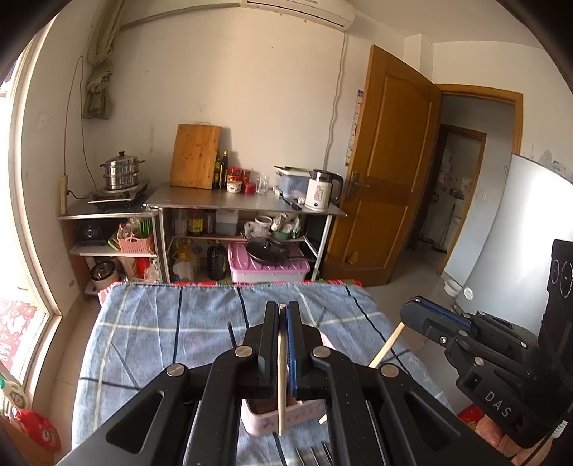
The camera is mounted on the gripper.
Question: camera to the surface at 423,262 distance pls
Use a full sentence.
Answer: Relative to the camera, the surface at 423,262 sits at a depth of 2.70 metres.

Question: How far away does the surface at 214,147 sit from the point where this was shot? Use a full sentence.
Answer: The distance from the camera to the surface at 214,147 is 1.31 metres.

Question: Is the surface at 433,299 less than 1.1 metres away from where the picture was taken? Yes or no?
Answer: No

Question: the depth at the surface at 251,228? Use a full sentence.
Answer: The image puts the surface at 251,228 at a depth of 1.57 metres.

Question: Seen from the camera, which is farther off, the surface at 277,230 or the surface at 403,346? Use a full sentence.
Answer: Comparing the surface at 277,230 with the surface at 403,346, the object at greater depth is the surface at 277,230.

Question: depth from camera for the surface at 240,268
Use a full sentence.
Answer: The surface at 240,268 lies at roughly 1.37 metres from the camera.

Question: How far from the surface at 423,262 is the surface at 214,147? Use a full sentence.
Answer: The vector from the surface at 214,147 to the surface at 423,262 has a length of 2.95 metres.

